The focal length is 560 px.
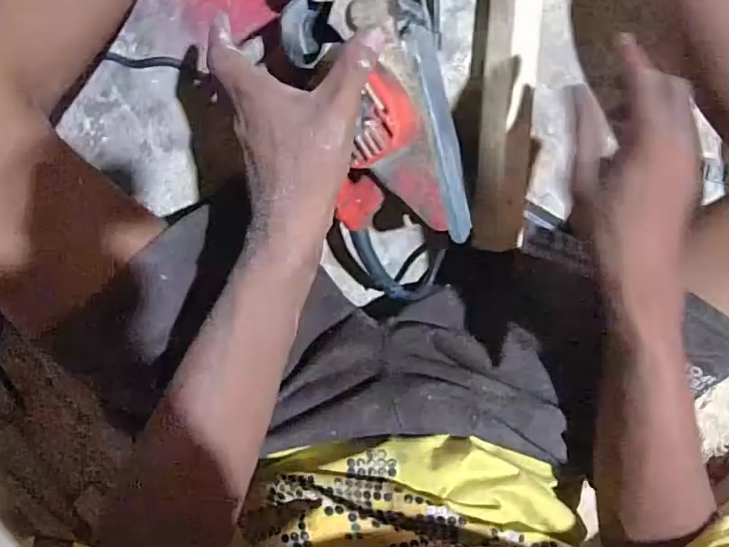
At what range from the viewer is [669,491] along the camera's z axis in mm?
314

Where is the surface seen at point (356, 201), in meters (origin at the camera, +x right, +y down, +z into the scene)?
(-0.007, -0.056, 0.436)

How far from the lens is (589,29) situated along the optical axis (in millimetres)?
463

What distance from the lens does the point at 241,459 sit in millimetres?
316

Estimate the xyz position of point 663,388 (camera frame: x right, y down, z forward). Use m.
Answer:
(0.191, 0.078, 0.319)

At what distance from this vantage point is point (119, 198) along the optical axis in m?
0.388

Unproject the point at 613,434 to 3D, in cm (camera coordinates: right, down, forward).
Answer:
(16.7, 11.5, 34.6)

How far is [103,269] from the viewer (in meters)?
0.345

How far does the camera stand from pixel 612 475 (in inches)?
13.73

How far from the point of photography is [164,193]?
493 millimetres

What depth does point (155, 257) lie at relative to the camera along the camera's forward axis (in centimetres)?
37.9

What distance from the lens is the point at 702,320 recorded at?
0.354m
